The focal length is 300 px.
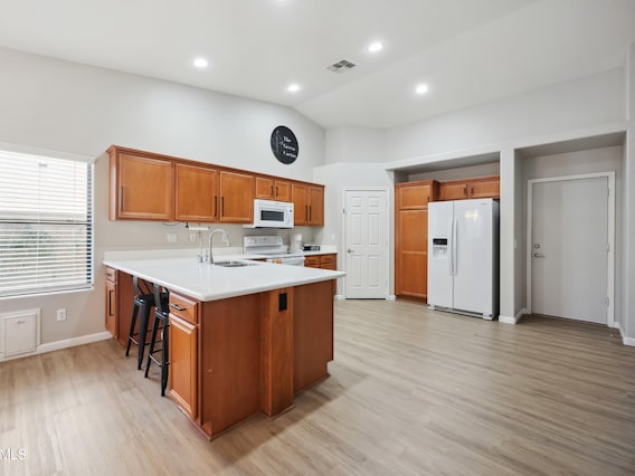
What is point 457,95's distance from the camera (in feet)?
15.1

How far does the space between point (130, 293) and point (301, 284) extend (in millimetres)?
2199

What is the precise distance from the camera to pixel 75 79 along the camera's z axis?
124 inches

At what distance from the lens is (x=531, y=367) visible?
2.88 m

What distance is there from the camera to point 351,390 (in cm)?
239

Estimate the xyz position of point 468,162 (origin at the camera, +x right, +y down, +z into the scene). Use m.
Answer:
(2.45, -1.23, 5.06)

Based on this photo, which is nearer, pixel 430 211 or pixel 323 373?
pixel 323 373

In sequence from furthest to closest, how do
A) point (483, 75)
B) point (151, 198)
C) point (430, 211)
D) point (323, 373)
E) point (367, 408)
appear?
1. point (430, 211)
2. point (483, 75)
3. point (151, 198)
4. point (323, 373)
5. point (367, 408)

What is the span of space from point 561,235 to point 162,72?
5913 mm

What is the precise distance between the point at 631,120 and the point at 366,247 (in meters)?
3.62

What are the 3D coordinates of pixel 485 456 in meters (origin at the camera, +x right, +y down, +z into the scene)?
(0.92, 1.21, 1.72)

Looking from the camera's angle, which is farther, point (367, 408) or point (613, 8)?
point (613, 8)

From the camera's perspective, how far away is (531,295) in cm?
488

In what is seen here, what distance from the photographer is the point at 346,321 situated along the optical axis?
427 centimetres

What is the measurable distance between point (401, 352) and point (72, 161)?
4.04 metres

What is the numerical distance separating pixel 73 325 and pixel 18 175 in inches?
63.8

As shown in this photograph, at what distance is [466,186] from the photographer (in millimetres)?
5069

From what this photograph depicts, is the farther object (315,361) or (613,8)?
(613,8)

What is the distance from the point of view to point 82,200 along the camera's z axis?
322 cm

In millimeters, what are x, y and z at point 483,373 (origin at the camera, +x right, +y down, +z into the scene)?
(1446, 1190, 2730)

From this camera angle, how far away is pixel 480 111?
4.78 metres

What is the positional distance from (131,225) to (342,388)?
299 cm

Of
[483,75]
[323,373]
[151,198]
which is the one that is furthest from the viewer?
[483,75]
